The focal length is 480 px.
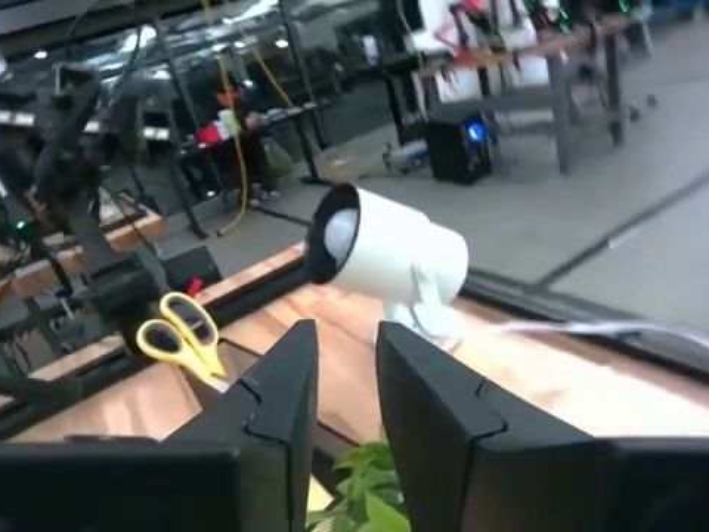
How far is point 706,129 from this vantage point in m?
3.271

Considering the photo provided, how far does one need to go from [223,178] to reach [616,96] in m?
3.139

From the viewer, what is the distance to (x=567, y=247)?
2405 millimetres

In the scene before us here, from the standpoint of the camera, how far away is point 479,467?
6.3 centimetres

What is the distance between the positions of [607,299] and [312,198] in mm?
2766

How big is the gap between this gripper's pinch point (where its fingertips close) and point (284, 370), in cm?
3.4

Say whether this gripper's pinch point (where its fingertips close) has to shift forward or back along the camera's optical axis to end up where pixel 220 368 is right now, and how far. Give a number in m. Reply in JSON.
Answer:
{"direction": "forward", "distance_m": 0.359}

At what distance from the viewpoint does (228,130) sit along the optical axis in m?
4.113

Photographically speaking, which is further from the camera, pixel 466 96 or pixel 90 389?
pixel 466 96

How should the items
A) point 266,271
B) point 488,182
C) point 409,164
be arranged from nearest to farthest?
point 266,271
point 488,182
point 409,164

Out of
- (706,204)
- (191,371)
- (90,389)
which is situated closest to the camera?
(191,371)

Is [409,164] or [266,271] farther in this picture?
[409,164]

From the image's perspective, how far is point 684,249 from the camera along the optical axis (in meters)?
2.136

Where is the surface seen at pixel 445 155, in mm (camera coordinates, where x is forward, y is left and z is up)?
(3644, -662, 820)

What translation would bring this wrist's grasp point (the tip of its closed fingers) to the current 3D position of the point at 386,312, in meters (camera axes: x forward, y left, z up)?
(0.503, -0.038, -0.041)

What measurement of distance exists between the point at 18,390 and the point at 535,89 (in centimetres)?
343.5

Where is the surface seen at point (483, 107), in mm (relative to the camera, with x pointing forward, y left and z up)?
(3465, -898, 1120)

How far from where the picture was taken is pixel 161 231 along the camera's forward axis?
1.658 m

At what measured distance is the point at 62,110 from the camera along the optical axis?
1.424 ft

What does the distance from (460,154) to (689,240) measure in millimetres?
1647

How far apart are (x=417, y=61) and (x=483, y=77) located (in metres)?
0.556

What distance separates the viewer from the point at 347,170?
479.1 cm

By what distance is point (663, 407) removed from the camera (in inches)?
16.04

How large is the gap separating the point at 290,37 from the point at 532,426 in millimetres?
4968

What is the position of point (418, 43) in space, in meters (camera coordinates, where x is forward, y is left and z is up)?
(3.801, -0.493, 1.744)

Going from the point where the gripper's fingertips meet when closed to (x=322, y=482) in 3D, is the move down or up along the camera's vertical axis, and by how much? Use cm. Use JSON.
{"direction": "down", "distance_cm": 16.9}

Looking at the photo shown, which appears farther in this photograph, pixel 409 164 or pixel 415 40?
pixel 409 164
